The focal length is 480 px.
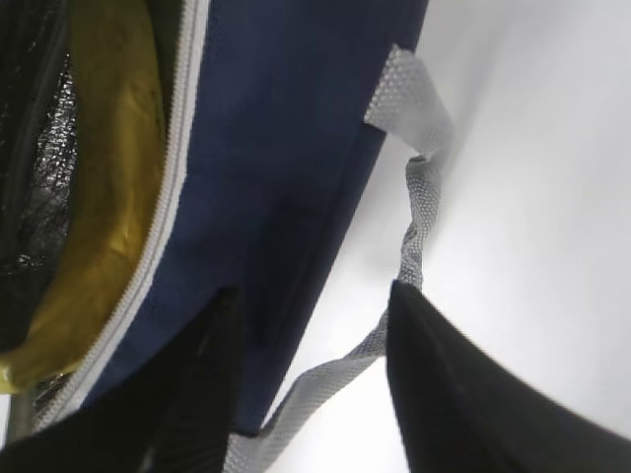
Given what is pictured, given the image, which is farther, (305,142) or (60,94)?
(60,94)

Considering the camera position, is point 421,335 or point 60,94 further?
point 60,94

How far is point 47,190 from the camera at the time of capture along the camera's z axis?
31.0 centimetres

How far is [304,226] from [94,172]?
13.8 centimetres

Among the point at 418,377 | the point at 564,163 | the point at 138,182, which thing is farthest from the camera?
the point at 564,163

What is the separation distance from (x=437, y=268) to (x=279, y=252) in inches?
7.04

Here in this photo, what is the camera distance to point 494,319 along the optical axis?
287mm

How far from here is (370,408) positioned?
305 millimetres

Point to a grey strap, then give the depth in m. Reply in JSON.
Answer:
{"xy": [419, 213], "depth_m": 0.291}

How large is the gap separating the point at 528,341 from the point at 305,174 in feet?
0.704

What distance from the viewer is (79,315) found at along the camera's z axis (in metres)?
0.194

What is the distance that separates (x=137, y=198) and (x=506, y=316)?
214 millimetres

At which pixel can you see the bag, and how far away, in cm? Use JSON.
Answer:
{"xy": [286, 148], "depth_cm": 13.1}

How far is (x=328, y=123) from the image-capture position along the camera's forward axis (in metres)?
0.128

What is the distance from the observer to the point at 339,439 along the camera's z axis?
0.309m

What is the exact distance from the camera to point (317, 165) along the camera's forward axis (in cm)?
13.1

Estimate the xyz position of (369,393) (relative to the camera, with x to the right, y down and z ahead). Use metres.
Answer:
(0.032, 0.110, 0.304)

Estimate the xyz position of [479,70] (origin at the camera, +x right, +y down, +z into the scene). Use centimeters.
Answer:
(9.4, -8.6, 28.2)

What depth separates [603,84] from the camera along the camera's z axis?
270 mm
